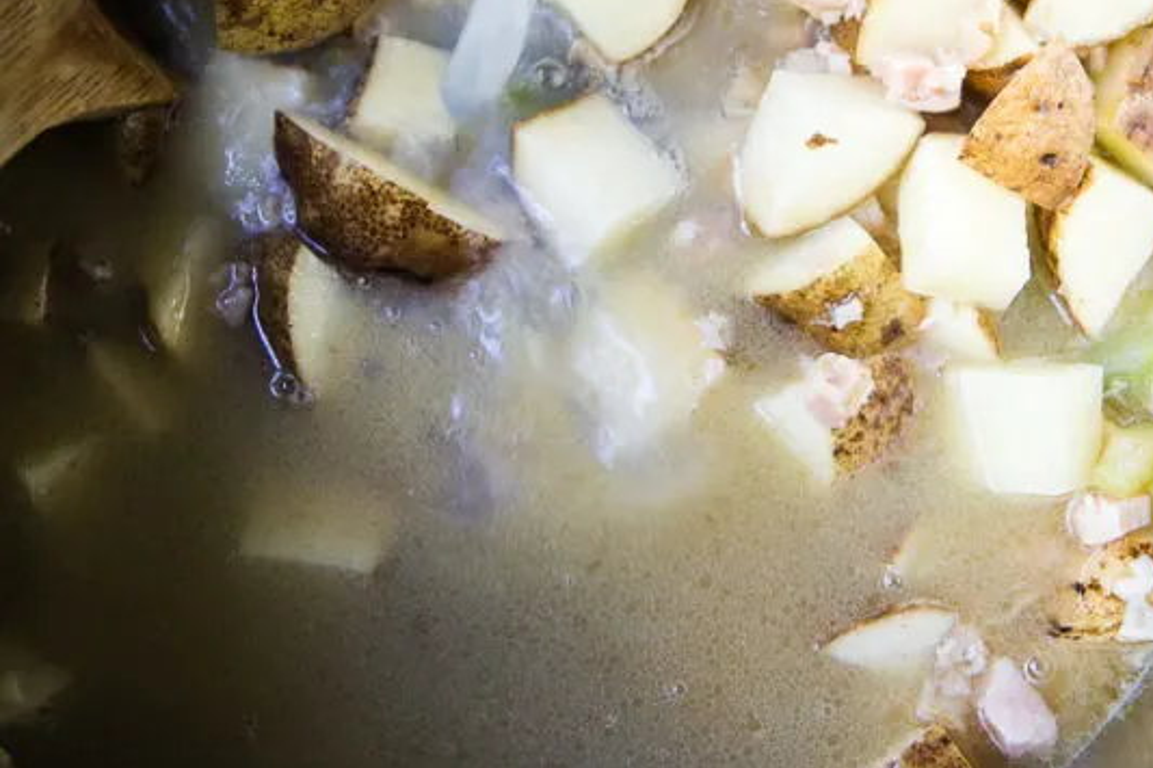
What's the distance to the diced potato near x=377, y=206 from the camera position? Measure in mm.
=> 385
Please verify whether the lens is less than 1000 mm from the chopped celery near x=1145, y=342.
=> Yes
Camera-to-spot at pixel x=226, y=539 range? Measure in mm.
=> 389
